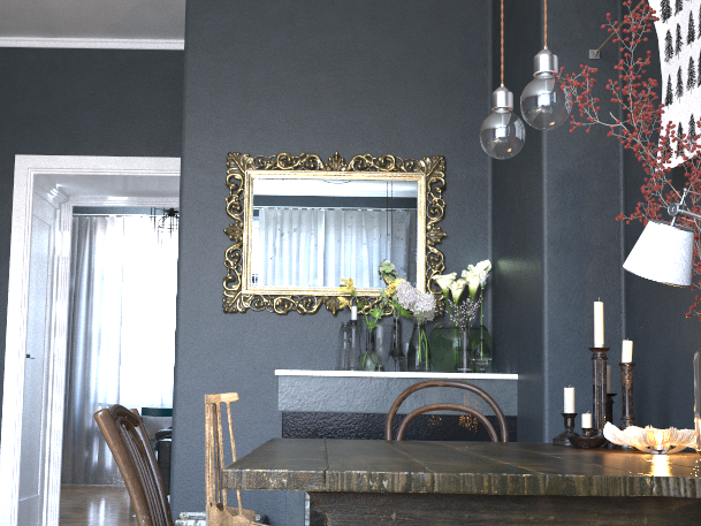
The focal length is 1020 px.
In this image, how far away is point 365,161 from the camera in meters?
4.89

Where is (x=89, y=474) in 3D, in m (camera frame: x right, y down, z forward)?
(-2.65, 2.15, 10.22)

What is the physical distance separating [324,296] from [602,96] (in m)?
1.62

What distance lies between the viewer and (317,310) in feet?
15.7

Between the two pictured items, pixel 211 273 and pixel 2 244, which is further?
pixel 2 244

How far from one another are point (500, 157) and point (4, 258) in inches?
166

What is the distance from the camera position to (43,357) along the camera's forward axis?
21.6 feet

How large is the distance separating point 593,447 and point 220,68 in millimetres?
2975

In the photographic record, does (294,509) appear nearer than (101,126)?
Yes

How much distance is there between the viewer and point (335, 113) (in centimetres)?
496

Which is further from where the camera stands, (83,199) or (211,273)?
(83,199)

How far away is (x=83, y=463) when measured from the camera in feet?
33.6

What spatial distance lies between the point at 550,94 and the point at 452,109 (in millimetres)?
2810

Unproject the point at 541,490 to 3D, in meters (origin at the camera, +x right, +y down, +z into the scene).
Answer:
(0.28, 0.34, 1.51)

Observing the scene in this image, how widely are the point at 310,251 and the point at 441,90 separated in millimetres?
1014

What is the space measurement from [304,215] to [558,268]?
58.7 inches

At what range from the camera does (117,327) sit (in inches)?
411

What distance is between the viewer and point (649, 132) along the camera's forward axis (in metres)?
2.14

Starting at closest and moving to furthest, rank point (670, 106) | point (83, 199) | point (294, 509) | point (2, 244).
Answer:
point (670, 106), point (294, 509), point (2, 244), point (83, 199)

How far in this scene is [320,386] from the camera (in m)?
4.17

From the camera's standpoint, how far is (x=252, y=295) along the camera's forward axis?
4799 mm

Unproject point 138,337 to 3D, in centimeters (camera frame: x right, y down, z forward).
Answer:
(-218, 77, 1044)

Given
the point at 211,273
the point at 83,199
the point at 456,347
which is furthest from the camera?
the point at 83,199
